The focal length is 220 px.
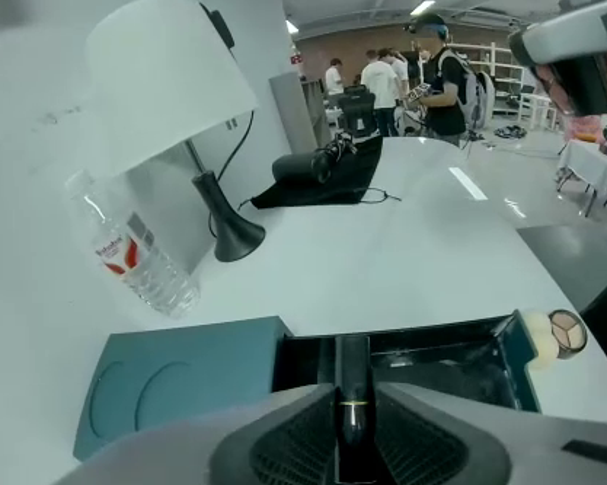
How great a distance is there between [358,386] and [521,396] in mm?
149

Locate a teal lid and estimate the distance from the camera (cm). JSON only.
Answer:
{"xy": [179, 380], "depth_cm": 15.0}

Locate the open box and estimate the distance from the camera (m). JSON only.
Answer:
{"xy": [447, 351], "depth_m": 0.151}

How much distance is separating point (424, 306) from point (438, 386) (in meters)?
0.088

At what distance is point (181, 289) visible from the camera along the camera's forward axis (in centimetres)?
30.6

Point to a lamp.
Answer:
(171, 69)

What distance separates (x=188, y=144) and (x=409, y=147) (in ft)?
1.752

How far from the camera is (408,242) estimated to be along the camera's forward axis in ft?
0.924

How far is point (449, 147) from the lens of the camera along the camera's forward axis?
1.666 feet

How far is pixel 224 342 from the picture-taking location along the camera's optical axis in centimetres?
16.5

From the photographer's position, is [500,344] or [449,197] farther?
[449,197]

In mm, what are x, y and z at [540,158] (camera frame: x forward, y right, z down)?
(1986, 3242, -1419)

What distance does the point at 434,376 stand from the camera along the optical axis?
0.141 meters

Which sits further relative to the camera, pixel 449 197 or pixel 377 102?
pixel 377 102

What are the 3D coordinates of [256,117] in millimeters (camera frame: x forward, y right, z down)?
(772, -177, -450)

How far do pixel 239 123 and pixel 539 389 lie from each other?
82.3cm

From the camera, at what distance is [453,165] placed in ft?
1.390

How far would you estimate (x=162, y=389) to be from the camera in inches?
5.82

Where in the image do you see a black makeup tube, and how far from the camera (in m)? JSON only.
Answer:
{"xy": [350, 375], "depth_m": 0.097}

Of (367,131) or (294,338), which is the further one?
(367,131)

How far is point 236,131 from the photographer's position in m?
0.615
